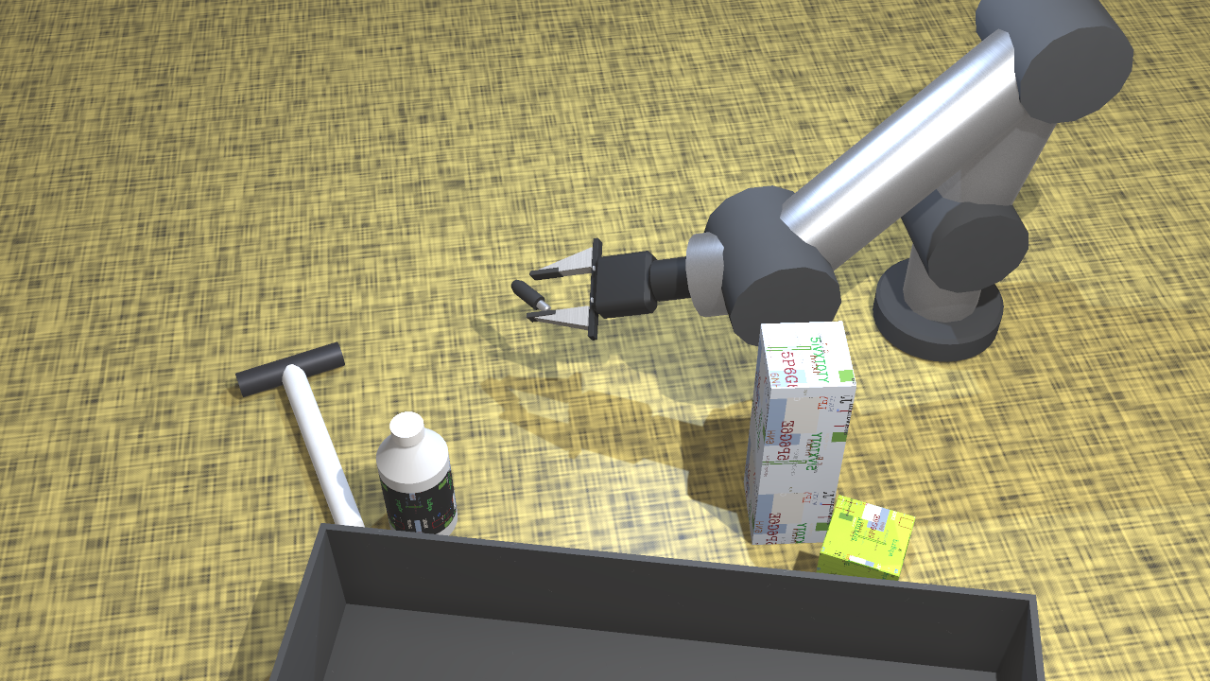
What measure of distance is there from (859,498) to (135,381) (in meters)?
0.763

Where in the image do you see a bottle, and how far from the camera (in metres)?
[416, 478], 1.211 metres

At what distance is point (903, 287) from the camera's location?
4.817 ft

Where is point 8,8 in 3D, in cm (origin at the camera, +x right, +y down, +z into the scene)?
(-84.9, -47.1, 191.9)

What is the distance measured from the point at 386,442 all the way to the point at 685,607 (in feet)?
1.010

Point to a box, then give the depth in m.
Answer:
[797, 430], 1.158 m

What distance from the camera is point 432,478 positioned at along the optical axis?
47.92 inches

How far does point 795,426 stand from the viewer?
1153 millimetres

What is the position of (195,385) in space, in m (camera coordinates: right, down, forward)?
(-0.433, 0.047, 1.426)

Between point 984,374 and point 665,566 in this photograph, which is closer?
point 665,566

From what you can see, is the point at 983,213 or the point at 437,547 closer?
the point at 437,547

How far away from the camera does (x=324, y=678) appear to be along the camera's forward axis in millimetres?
1185

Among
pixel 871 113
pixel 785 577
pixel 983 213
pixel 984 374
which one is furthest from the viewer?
pixel 871 113

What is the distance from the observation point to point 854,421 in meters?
1.385

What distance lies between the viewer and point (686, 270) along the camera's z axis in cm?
125.1

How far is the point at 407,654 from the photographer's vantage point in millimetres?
1201

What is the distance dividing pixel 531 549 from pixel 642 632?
0.147 meters

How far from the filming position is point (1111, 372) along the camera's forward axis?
1428 millimetres

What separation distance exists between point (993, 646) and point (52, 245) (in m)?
1.129
